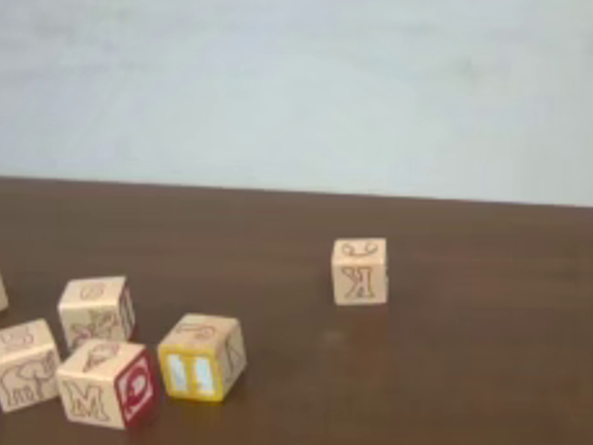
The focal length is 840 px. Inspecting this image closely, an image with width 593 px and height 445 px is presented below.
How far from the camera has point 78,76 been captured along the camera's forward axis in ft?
2.236

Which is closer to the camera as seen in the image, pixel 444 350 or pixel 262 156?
pixel 444 350

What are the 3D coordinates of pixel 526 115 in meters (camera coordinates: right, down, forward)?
(0.165, -0.077, 0.588)

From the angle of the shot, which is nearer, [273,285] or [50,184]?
[273,285]

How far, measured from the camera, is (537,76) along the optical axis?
1.885 feet

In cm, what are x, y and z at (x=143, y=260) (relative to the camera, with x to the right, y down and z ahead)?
(-9.5, 2.6, 57.7)

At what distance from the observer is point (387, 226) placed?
23.38 inches

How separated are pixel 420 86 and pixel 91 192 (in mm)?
271

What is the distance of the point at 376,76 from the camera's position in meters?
0.611

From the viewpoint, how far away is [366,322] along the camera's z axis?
48.1cm

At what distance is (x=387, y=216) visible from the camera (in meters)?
0.612

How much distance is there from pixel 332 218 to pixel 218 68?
138mm

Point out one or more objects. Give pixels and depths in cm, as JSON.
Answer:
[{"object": "lone block", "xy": [361, 267], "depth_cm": 48.6}, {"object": "yellow-faced block", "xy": [200, 355], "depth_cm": 41.6}, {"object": "white wall", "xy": [472, 9], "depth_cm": 57.0}]

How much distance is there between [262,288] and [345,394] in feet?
0.414

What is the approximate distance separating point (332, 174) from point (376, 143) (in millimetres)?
44

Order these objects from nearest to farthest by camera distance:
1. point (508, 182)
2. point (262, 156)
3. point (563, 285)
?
point (563, 285)
point (508, 182)
point (262, 156)

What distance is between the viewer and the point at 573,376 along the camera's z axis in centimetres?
41.1

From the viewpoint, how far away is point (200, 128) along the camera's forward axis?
0.670 metres
